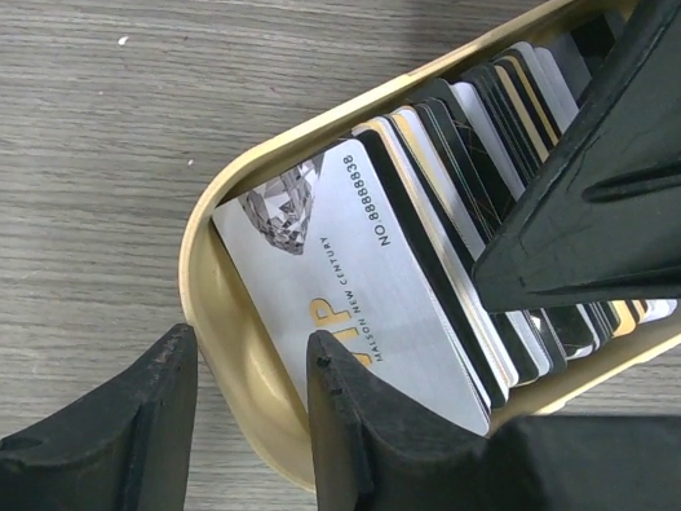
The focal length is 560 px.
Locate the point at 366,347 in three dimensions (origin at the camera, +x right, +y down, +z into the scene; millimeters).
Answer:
(7, 27, 166)

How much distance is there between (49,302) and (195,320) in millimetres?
63

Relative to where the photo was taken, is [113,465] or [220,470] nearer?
[113,465]

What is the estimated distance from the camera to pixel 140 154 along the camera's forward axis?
0.587 ft

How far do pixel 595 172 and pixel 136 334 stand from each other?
0.139 m

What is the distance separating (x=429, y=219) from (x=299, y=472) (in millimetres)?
79

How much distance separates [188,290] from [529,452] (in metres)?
0.122

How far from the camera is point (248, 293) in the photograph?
0.166 m

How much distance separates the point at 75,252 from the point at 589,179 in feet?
0.486

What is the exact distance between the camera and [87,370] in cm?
17.6

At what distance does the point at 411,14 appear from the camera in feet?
0.650

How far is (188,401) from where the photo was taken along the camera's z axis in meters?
0.118

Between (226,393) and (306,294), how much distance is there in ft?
0.121

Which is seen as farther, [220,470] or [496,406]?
[220,470]

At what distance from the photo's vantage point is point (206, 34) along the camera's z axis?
0.183 m

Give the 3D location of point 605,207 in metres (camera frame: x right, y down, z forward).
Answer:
(0.054, -0.010, 0.124)

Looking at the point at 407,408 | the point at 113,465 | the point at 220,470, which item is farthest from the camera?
the point at 220,470

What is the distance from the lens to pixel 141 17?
179 millimetres

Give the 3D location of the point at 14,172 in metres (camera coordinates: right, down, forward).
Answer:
(-0.107, -0.027, 0.170)

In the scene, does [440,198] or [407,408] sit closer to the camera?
[407,408]

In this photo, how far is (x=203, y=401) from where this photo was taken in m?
0.184

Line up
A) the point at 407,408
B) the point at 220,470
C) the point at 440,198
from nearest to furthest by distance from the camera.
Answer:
the point at 407,408, the point at 440,198, the point at 220,470

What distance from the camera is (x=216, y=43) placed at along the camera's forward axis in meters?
0.184
